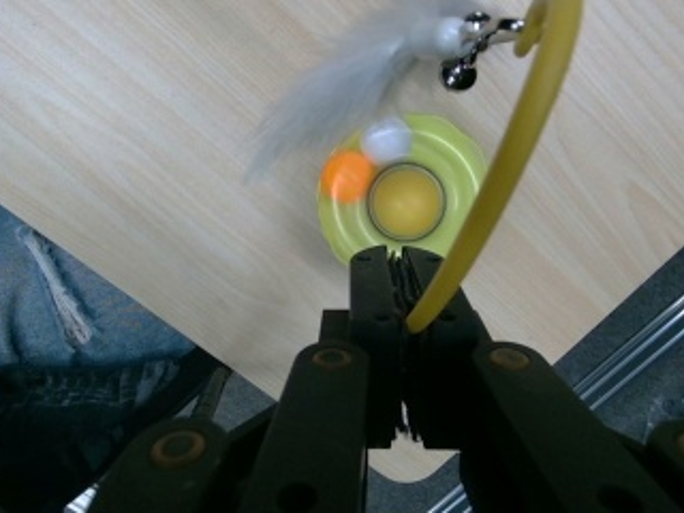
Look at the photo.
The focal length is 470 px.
### What is the depth value of the spot at pixel [16, 368]?
About 30.7 centimetres

### Could you figure out which of the spot at pixel [1, 92] and the spot at pixel [661, 360] is farther away?
The spot at pixel [661, 360]

### the spot at pixel [308, 26] or the spot at pixel [268, 392] nearer to camera
The spot at pixel [308, 26]

